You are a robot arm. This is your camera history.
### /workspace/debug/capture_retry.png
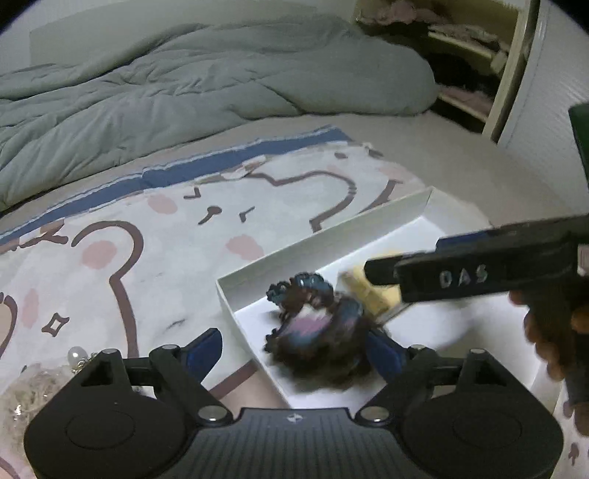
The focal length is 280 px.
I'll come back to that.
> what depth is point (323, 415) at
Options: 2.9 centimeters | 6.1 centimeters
6.1 centimeters
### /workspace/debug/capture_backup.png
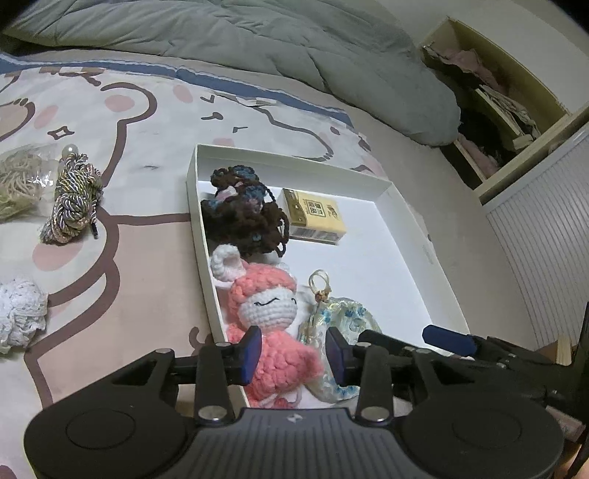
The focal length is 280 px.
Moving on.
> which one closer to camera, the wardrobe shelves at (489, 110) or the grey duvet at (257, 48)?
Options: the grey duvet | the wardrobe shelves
the grey duvet
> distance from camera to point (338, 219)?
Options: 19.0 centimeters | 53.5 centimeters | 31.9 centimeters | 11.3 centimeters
31.9 centimeters
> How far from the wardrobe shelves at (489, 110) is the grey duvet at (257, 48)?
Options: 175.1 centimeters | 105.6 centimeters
105.6 centimeters
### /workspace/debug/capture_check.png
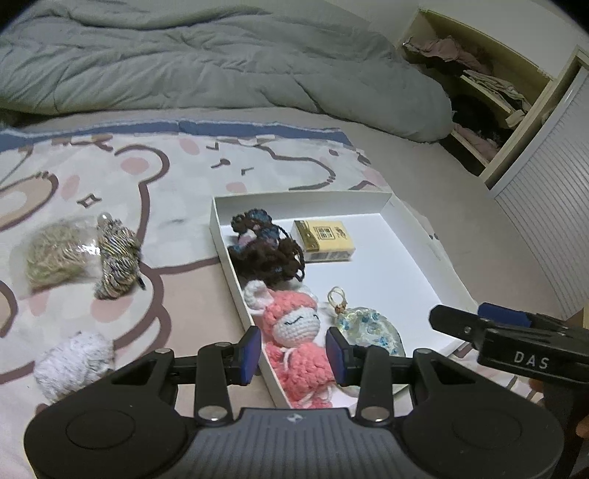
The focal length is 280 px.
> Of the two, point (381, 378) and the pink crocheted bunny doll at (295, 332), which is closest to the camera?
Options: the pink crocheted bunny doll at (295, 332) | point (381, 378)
point (381, 378)
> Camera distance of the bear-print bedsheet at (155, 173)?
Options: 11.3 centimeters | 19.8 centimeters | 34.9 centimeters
34.9 centimeters
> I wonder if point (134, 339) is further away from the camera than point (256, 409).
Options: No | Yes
Yes
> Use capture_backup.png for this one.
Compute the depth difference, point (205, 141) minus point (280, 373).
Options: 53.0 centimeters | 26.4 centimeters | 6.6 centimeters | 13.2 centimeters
13.2 centimeters
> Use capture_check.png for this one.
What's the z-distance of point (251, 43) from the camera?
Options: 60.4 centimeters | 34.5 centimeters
60.4 centimeters
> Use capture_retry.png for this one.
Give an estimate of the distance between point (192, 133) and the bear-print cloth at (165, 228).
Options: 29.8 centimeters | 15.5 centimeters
29.8 centimeters
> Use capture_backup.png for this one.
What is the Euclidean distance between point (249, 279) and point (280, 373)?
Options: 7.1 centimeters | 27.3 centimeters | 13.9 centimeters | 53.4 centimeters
7.1 centimeters
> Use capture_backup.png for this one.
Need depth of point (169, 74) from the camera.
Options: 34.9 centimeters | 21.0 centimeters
34.9 centimeters
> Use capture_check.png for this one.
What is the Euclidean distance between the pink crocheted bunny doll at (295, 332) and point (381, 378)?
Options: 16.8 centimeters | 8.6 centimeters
16.8 centimeters
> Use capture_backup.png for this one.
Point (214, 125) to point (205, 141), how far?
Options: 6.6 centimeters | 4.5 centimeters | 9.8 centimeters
4.5 centimeters
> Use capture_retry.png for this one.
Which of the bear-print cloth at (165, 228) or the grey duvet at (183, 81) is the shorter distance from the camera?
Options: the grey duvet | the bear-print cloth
the bear-print cloth
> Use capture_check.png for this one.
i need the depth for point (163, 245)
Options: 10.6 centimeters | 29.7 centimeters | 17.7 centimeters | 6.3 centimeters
29.7 centimeters
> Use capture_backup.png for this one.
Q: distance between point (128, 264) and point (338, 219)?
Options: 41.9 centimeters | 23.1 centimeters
23.1 centimeters
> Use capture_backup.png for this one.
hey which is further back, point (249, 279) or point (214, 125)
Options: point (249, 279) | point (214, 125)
point (214, 125)
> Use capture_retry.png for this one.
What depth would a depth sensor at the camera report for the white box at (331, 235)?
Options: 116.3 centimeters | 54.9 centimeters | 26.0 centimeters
26.0 centimeters
